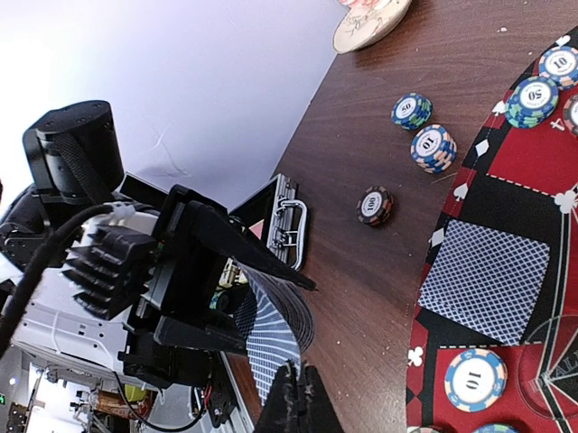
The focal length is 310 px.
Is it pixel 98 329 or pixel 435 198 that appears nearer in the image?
pixel 435 198

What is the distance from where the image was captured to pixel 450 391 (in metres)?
0.152

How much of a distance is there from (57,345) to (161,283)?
0.310 meters

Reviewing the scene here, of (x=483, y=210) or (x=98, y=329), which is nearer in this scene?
(x=483, y=210)

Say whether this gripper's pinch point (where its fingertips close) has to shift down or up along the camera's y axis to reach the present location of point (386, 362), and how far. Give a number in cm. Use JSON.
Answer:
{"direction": "down", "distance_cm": 6.4}

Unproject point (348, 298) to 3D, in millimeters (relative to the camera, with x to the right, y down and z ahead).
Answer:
(53, 81, 284)

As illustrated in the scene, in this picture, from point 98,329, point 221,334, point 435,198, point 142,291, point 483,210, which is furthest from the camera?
point 98,329

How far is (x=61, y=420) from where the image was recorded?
2120 mm

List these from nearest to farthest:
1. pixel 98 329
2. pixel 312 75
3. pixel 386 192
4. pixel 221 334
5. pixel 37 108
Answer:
1. pixel 221 334
2. pixel 386 192
3. pixel 98 329
4. pixel 37 108
5. pixel 312 75

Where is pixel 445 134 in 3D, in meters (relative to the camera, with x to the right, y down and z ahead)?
(0.131, -0.068, 0.236)

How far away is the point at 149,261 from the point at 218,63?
0.486m

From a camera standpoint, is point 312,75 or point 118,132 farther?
point 312,75

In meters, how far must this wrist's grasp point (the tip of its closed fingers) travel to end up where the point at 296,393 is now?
0.020

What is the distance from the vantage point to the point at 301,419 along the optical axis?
0.205 ft

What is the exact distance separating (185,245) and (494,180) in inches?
8.71

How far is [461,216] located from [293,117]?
447 mm

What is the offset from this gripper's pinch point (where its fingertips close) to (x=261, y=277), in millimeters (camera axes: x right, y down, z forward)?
(-19, -20, 70)

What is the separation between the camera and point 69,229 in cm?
9.6

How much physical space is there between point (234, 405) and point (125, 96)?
1.743ft

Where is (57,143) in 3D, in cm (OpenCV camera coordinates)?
(-14.6, -4.4, 14.8)

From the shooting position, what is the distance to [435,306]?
0.648ft

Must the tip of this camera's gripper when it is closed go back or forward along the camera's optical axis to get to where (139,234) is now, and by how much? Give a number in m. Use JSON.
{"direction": "forward", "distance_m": 0.034}

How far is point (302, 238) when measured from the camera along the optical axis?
37.4 cm

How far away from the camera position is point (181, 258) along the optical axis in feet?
0.564

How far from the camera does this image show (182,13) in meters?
0.455

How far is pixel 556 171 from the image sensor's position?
0.154m

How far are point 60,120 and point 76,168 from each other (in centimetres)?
3.5
